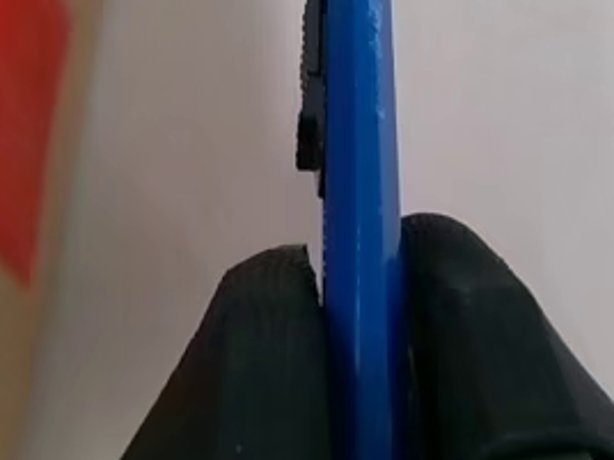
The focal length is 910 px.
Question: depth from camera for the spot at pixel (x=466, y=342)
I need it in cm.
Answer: 6.8 cm or so.

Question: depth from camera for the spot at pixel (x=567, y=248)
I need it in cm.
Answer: 16.2 cm or so.

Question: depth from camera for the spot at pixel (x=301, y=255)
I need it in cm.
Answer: 8.6 cm or so.

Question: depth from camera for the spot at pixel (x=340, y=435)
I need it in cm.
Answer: 7.0 cm or so.

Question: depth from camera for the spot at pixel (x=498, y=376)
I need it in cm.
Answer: 6.5 cm or so.

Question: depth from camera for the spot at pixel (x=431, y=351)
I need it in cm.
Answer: 7.0 cm or so.

